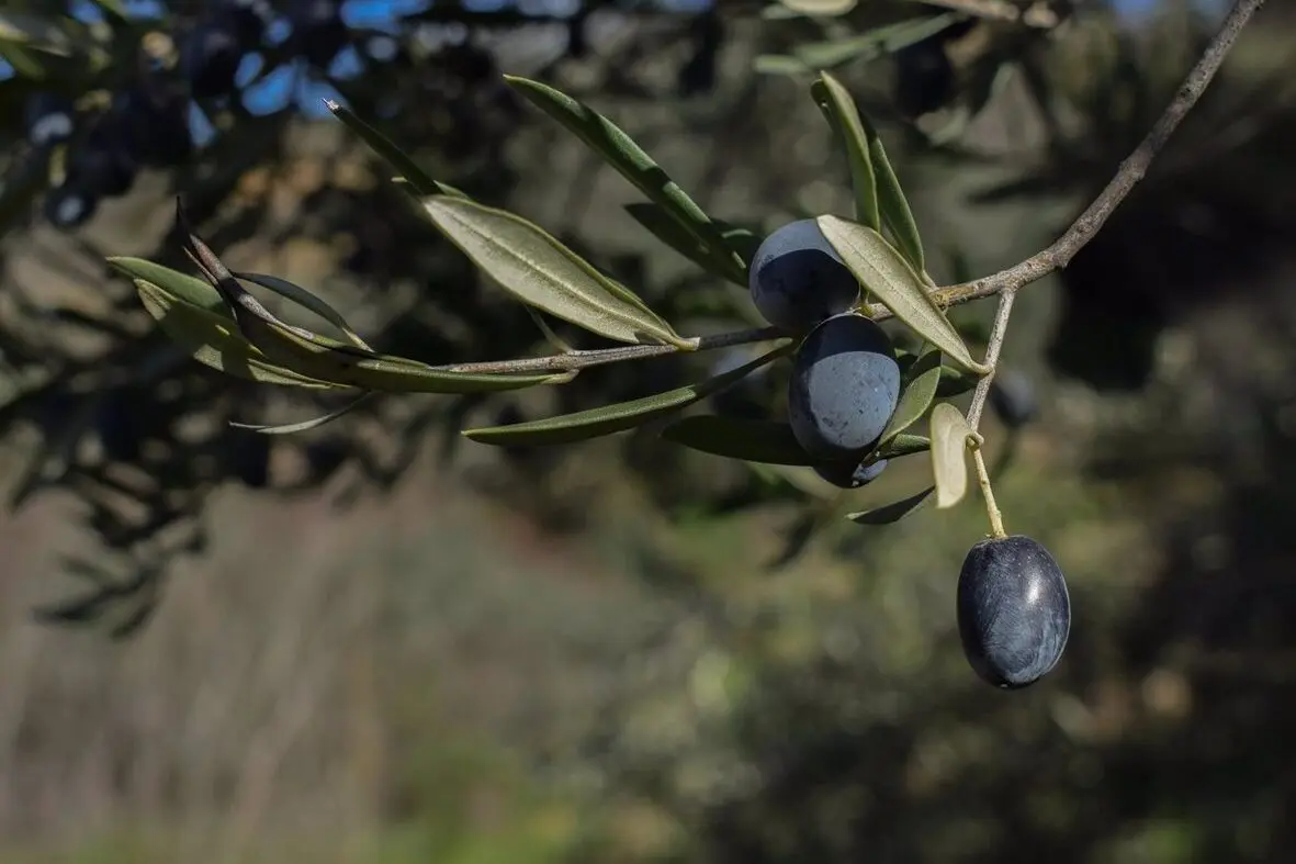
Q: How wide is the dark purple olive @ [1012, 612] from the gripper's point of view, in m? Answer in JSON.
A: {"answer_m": 0.016}
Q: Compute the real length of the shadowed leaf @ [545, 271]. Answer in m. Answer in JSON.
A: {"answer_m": 0.043}
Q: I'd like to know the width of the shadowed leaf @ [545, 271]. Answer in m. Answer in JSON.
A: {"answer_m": 0.010}
